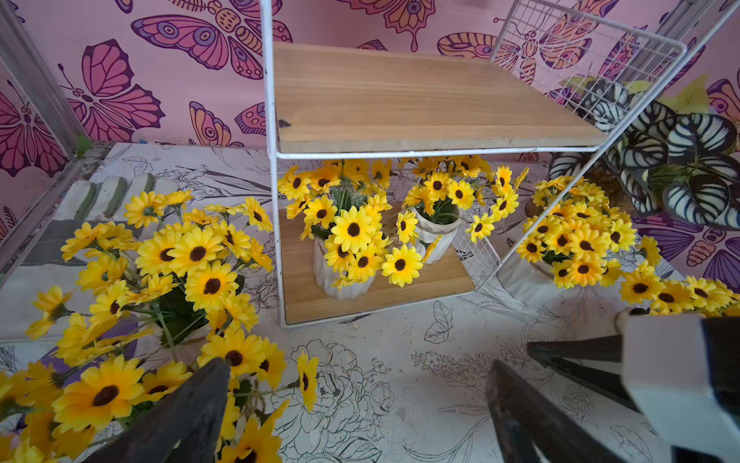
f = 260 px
Q: what's the side-to-side gap from the fingers to the sunflower pot @ (325, 274)
A. 1.7 inches to the right B. 1.7 inches to the left
A: B
Q: Is the bottom board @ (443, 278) on the gripper's right or left side?
A. left B. right
A: B
Q: What advance is still needed to bring the fingertips level with the sunflower pot @ (325, 274)?
A. 5.2 inches B. 2.0 inches C. 8.2 inches D. 3.2 inches
A: C
Q: Determine the axial distance between the fingertips and the bottom board.
A. 4.4 inches B. 10.4 inches C. 6.8 inches
A: B
